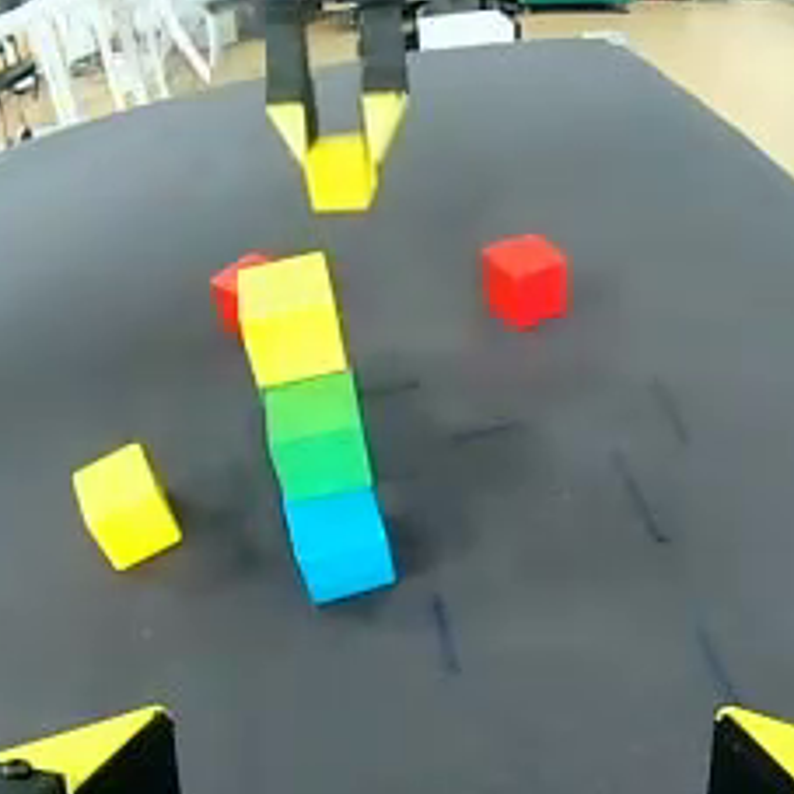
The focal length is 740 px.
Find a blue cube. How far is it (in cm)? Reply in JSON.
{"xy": [344, 547], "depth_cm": 23.8}
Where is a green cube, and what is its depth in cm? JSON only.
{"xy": [320, 452], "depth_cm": 22.7}
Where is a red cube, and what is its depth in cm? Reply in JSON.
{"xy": [529, 285], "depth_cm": 33.6}
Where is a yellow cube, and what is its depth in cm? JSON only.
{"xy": [124, 505], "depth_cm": 24.8}
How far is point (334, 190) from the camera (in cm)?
36.7
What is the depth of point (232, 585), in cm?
25.9
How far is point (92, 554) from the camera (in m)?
0.269
